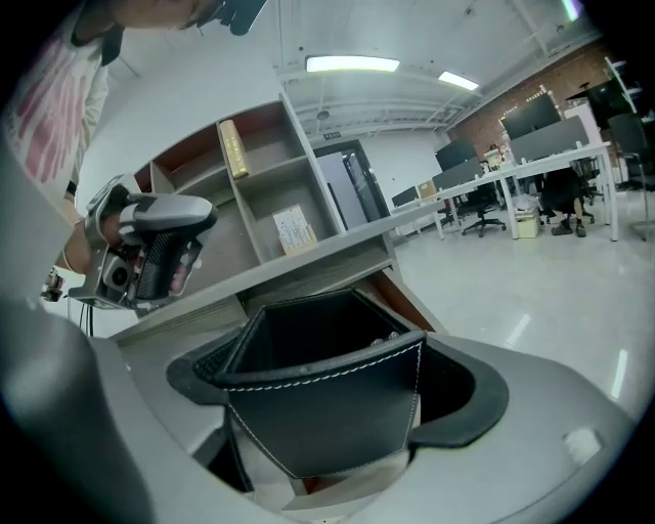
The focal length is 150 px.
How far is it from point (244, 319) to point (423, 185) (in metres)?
2.842

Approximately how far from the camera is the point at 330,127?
8.805 feet

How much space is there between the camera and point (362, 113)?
244.9cm

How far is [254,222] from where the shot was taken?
20.20 inches

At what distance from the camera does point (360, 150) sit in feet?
10.562

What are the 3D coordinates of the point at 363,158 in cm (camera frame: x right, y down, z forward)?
(85.7, -227.6, 324.7)

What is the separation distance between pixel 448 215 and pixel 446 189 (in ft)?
4.426

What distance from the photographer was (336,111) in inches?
81.75

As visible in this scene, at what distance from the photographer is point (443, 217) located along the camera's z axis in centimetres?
306.0

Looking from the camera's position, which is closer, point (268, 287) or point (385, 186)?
point (268, 287)

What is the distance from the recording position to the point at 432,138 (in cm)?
324.4

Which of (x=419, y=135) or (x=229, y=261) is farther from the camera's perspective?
(x=419, y=135)

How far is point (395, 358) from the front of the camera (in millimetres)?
63

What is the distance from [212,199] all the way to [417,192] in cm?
286.7

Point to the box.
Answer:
(328,400)

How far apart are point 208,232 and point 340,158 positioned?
4299 millimetres

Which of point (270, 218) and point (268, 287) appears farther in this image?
point (270, 218)

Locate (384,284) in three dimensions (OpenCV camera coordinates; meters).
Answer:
(0.082, 0.042, 0.213)
